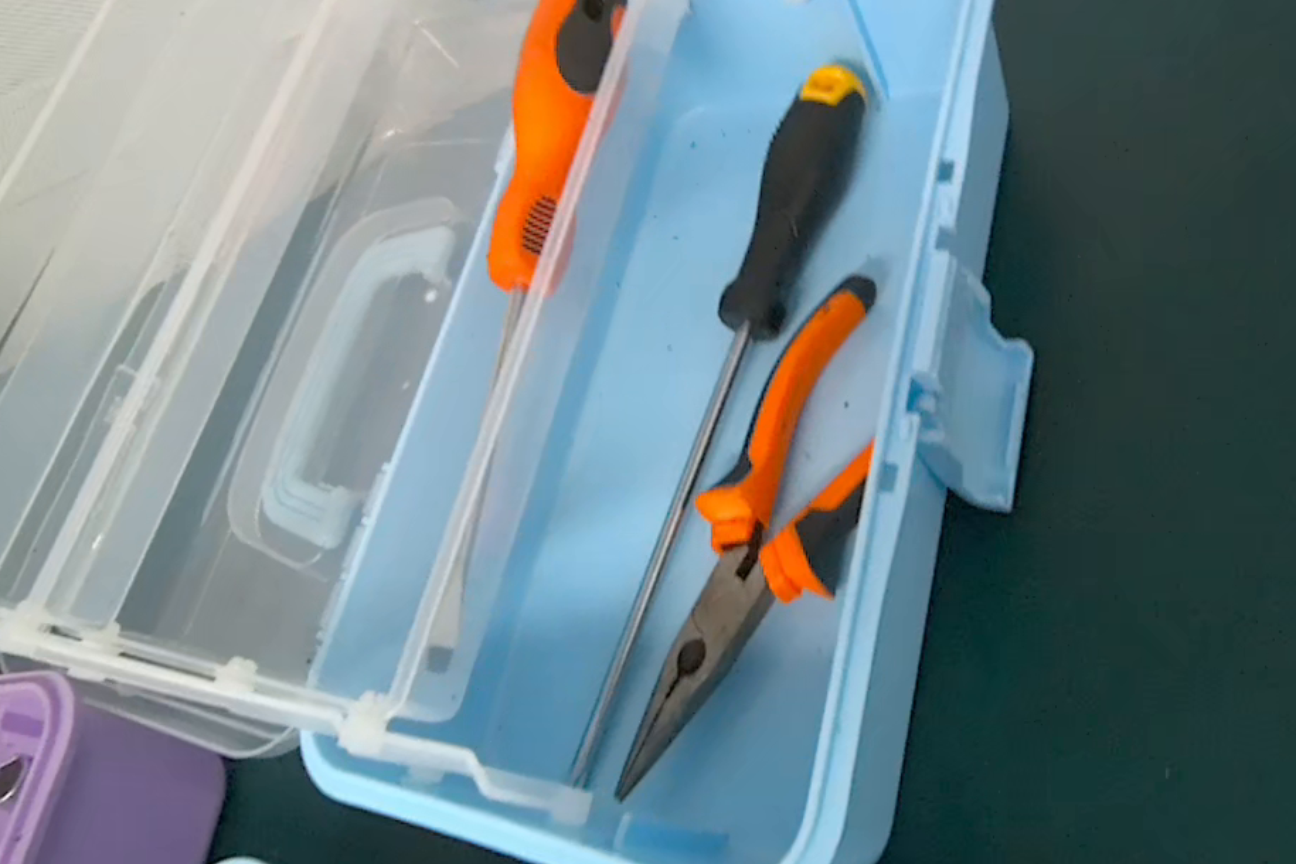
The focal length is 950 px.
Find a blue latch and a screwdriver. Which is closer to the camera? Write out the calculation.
Blue latch: at (966, 391), depth ~ 26.6 cm
Screwdriver: at (815, 138), depth ~ 32.2 cm
Depths: 26.6 < 32.2
Answer: blue latch
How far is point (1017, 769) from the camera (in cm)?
25.7
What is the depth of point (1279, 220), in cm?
29.5
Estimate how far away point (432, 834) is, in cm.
31.3
